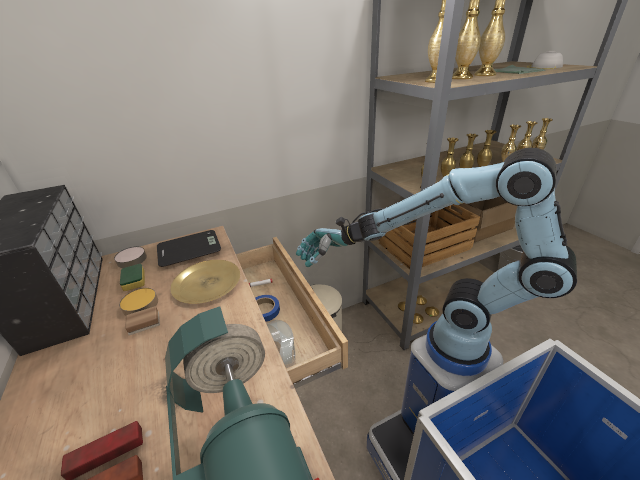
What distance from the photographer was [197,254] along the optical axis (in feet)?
3.83

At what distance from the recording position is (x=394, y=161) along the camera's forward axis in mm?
1736

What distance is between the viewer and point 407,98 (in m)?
1.58

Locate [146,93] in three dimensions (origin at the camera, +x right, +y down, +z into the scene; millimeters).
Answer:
(-605, -511, 1124)

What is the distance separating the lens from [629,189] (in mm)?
2437

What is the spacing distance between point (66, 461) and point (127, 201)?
917 mm

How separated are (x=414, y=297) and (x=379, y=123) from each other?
88.5 centimetres

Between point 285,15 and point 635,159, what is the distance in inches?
106.72

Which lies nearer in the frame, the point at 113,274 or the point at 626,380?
the point at 113,274

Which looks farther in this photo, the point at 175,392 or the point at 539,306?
the point at 539,306

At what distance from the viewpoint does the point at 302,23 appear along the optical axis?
4.029ft

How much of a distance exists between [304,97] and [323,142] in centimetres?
21.9

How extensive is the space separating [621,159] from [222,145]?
9.530 feet

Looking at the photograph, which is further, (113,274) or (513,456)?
(513,456)

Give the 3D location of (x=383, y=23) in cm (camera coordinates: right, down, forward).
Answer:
(26.8, -91.3, 135.9)

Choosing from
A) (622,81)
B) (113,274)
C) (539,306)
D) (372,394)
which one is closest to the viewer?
(113,274)

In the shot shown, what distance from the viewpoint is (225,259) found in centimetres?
116.6

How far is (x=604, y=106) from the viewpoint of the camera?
2.31 metres

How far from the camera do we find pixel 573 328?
1924 millimetres

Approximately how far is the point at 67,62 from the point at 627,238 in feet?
11.76

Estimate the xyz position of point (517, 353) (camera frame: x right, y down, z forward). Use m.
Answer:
(1.101, 0.633, 1.797)

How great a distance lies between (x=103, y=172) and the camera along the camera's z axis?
3.881ft

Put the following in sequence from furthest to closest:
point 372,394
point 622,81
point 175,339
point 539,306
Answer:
point 622,81 → point 539,306 → point 372,394 → point 175,339
